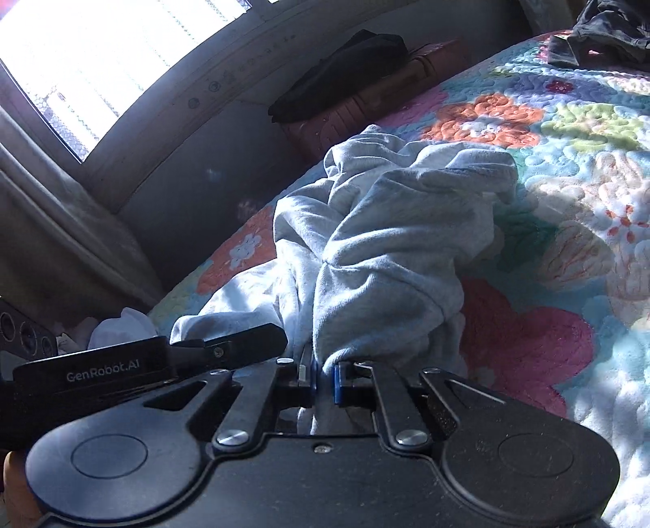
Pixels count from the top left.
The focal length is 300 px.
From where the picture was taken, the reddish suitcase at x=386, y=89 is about 462mm away.
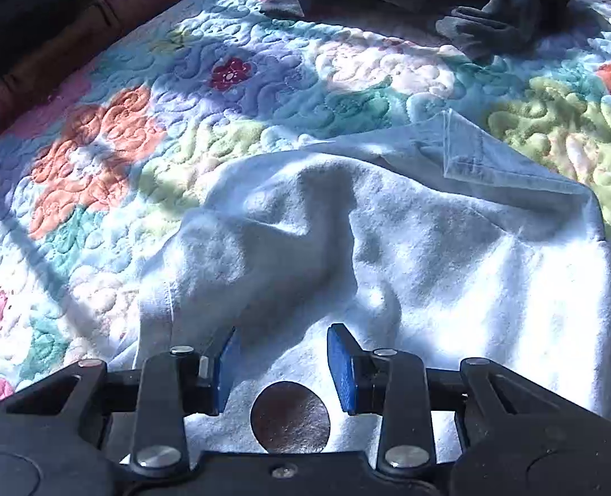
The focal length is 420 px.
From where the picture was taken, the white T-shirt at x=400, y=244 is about 250mm away.
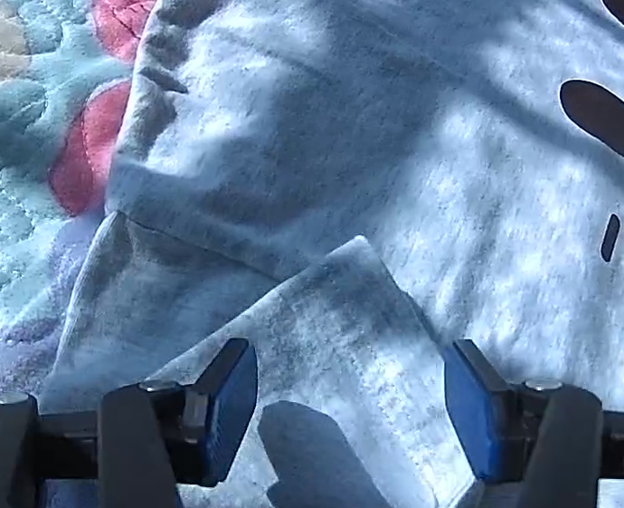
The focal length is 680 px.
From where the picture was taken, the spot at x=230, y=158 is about 214mm away.
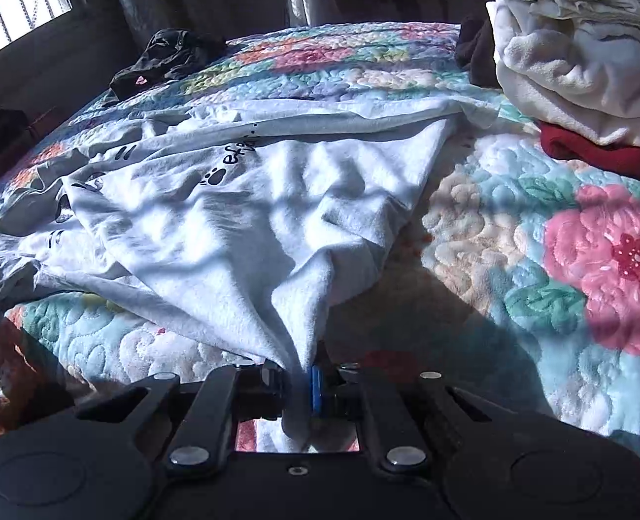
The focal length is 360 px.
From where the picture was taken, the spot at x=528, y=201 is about 271mm away.
